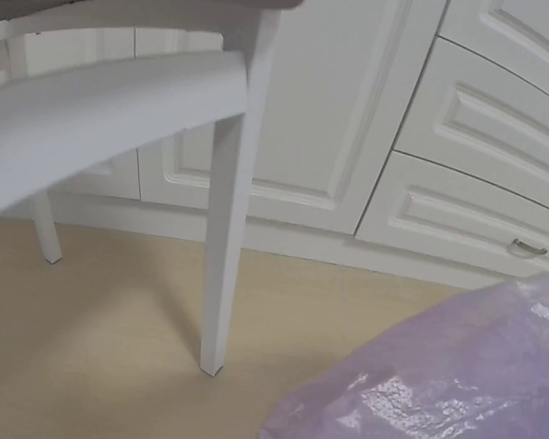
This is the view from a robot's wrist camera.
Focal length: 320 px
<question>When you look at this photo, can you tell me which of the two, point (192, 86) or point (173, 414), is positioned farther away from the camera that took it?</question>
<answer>The farther one is point (173, 414).</answer>
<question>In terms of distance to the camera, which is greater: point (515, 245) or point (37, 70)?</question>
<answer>Point (515, 245) sits farther back.</answer>
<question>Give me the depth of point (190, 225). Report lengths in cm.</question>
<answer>Point (190, 225) sits about 61.0 centimeters away.</answer>
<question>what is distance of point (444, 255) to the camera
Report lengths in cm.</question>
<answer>Estimated at 62.8 centimeters.</answer>
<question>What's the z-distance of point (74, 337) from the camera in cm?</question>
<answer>Estimated at 40.2 centimeters.</answer>
